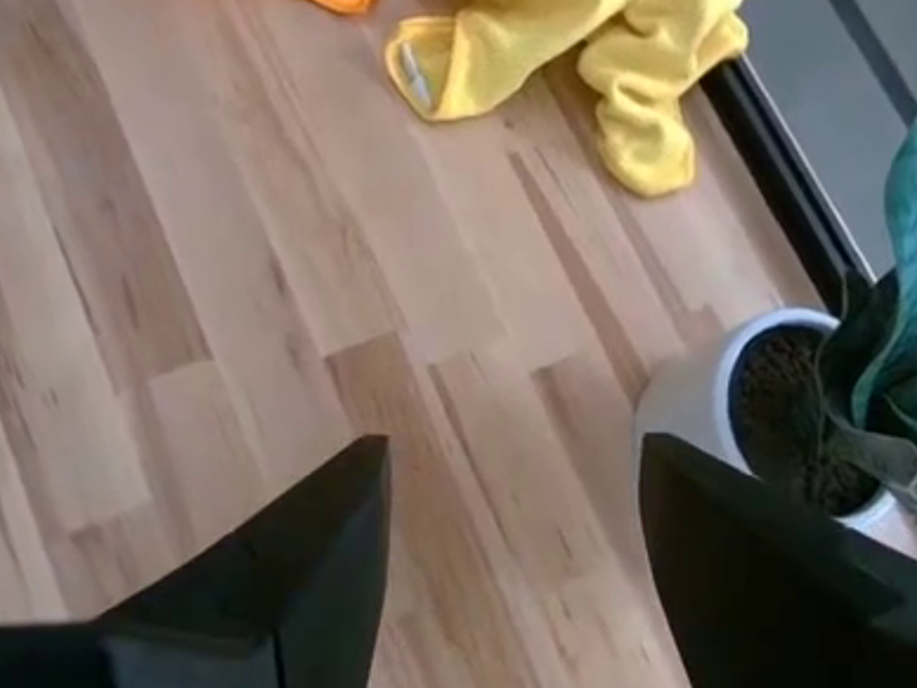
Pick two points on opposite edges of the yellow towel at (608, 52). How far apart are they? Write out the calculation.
Physical span ≈ 20.4 cm
Endpoints: (386, 52), (740, 52)
Apparent span = 740 − 386 = 354 px
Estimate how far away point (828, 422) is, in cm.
27.4
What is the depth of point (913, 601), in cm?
6.1
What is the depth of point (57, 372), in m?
0.324
